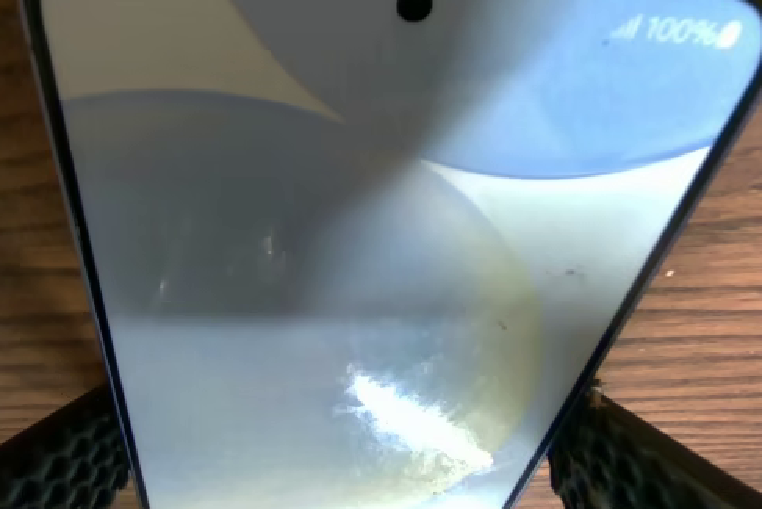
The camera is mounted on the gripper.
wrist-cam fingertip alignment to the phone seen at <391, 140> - Right: 9mm, up: 56mm
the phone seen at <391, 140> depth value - 57mm
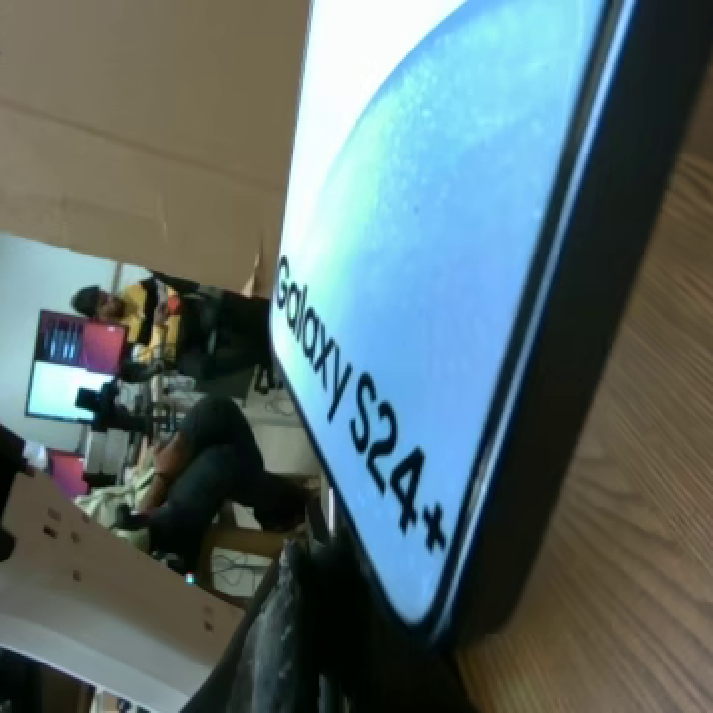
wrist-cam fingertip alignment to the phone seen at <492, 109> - Right: 11mm, up: 67mm
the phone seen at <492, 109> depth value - 51mm
